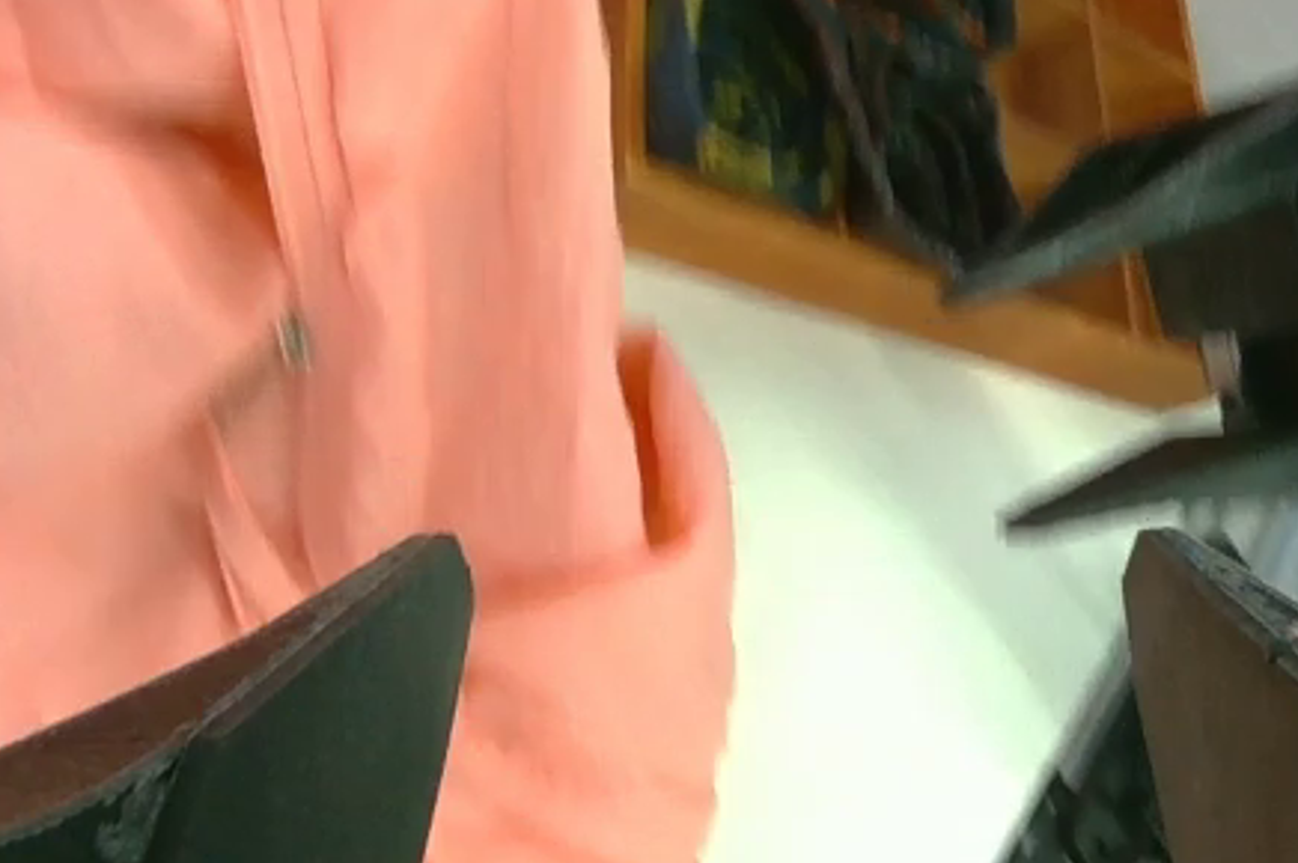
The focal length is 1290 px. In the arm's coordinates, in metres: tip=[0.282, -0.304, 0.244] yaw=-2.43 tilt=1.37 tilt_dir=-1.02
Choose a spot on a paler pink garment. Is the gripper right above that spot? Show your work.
Paler pink garment: pixel (78, 224)
Spot straight below the gripper: (224, 781)
Gap right in the picture ≈ -0.067 m
Gap up in the picture ≈ 0.088 m
Picture right, in the arm's axes = (cos(yaw), sin(yaw)) = (cos(-2.43), sin(-2.43)) = (-0.757, -0.653)
Picture up, in the arm's axes = (-sin(yaw), cos(yaw)) = (0.653, -0.757)
Move = gap right × picture right + gap up × picture up = -0.067 × (-0.757, -0.653) + 0.088 × (0.653, -0.757) = (0.108, -0.023) m
Goal = tip + move = (0.282, -0.304) + (0.108, -0.023) = (0.390, -0.327) m
Distance to move = √(0.108² + (-0.023)²) = 0.110 m
Lined up (within 0.02 m)? 0.110 ≥ 0.02, so no
